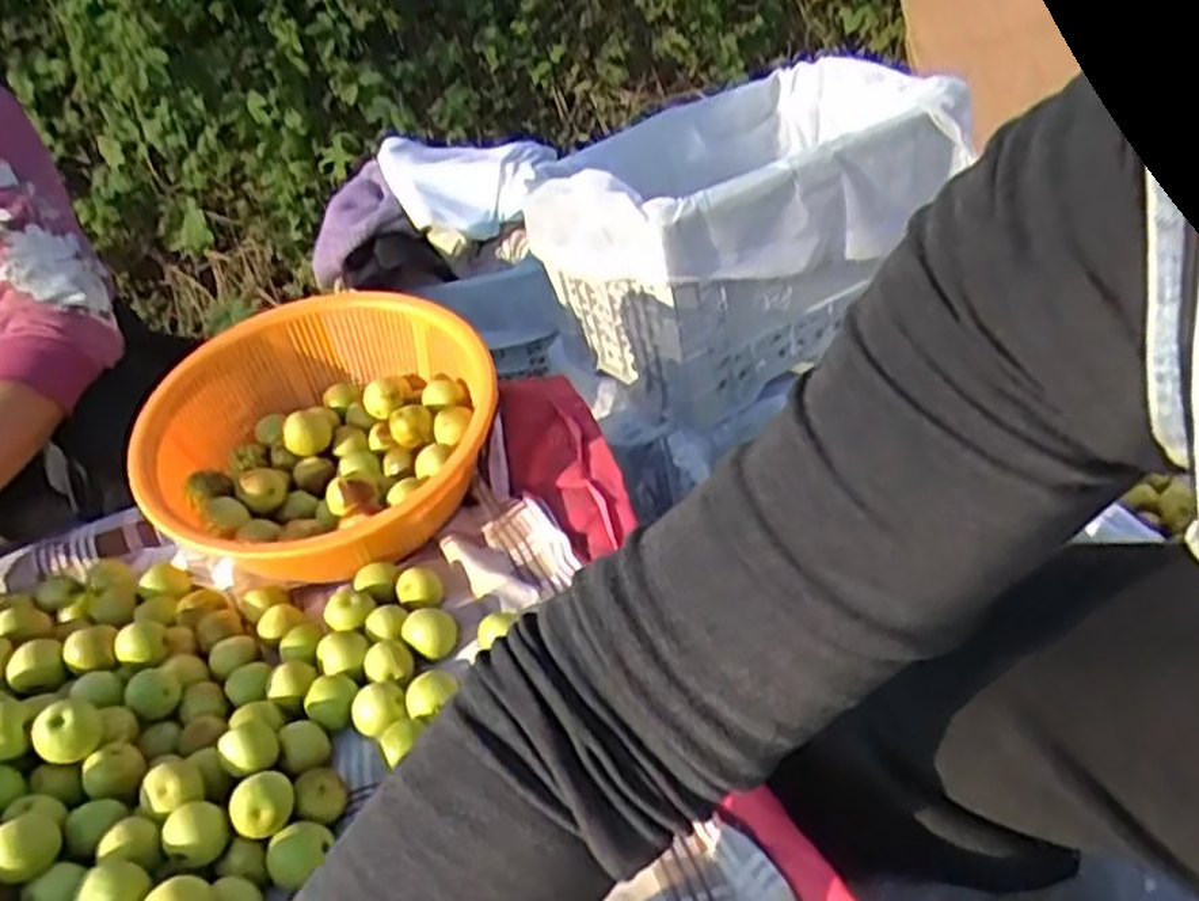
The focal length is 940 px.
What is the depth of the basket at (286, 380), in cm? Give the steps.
Endpoints: (131, 438), (489, 438)
Actual size ≈ 27.2 cm
Size in pixels = 489 - 131 = 358 px
Distance = focal length * actual size / size in pixels = 940 * 27.2 / 358 = 71.4 cm
